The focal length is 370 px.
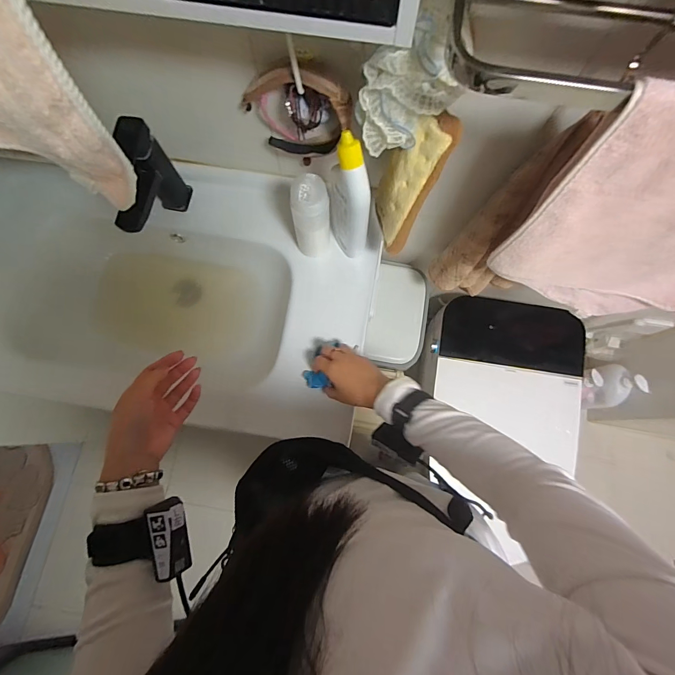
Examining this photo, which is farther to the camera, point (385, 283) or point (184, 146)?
point (385, 283)

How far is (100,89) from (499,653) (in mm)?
741

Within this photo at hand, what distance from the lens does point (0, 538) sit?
120.1 centimetres

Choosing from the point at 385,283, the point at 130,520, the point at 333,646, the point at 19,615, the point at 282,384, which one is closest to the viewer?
the point at 333,646

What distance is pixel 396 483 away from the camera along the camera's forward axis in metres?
0.492

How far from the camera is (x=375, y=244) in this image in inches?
26.41

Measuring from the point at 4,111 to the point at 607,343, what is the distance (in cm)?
148.4

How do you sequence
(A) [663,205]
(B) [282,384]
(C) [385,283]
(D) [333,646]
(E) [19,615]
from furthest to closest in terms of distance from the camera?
(E) [19,615]
(C) [385,283]
(B) [282,384]
(A) [663,205]
(D) [333,646]

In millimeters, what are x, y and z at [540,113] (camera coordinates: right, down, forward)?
(273, -301, 493)

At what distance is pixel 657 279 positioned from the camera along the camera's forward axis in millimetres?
535

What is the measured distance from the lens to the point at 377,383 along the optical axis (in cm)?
52.3

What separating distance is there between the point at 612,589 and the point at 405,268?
0.766m

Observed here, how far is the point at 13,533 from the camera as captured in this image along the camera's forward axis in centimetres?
119.7

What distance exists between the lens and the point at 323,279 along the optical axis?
2.215 ft

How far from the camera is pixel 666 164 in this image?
0.349 m

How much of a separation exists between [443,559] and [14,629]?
157.5 centimetres

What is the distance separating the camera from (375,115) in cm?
43.7

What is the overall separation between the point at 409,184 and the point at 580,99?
0.746ft

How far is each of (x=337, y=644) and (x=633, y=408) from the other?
1.428m

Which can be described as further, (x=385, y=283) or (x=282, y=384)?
(x=385, y=283)

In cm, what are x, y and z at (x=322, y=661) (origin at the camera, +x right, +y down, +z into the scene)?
(-0.8, 16.7, 18.9)

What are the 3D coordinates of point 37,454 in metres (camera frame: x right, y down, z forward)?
(-0.994, 0.387, 1.218)
